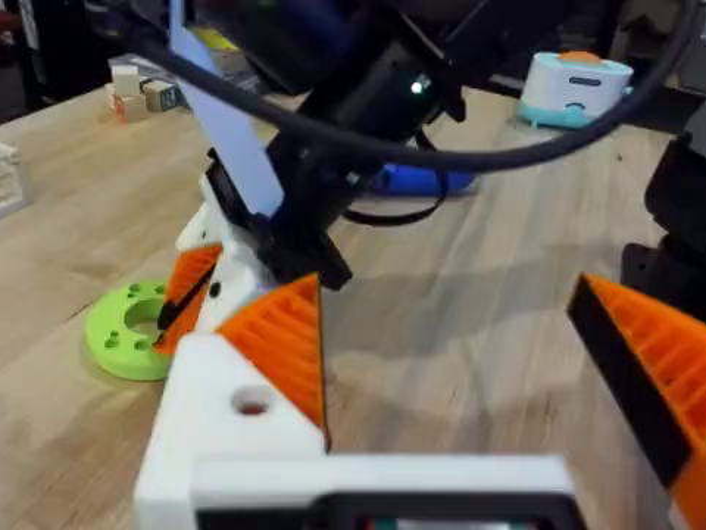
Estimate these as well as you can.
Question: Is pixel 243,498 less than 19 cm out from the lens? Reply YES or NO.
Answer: YES.

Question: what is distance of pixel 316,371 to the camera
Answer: ~15.6 cm.

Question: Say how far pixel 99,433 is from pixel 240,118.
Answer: ~21.0 cm.

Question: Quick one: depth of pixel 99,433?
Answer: ~31.2 cm.

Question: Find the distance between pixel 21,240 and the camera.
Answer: ~44.8 cm.

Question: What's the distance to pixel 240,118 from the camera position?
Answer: ~23.0 cm.

